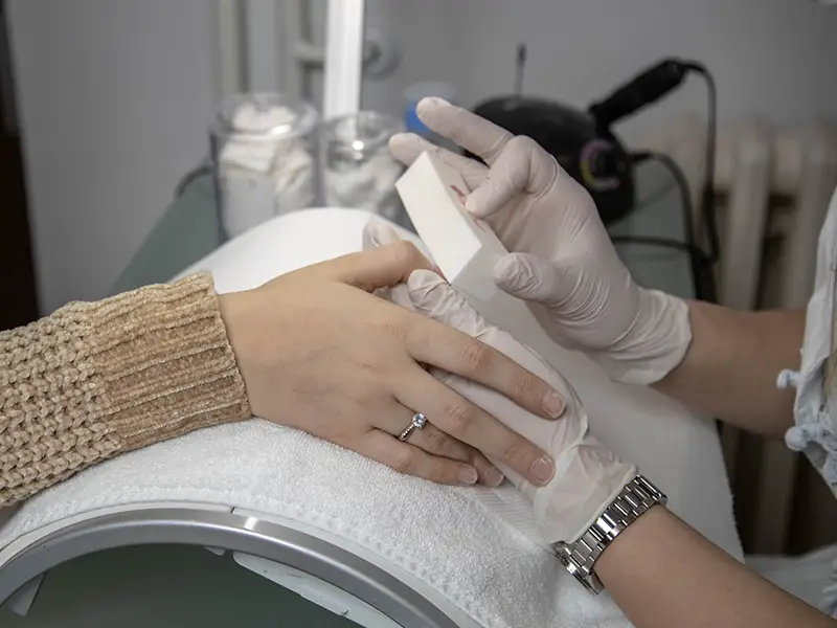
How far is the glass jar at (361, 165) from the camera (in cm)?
109.4
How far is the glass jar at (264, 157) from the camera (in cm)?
109.1
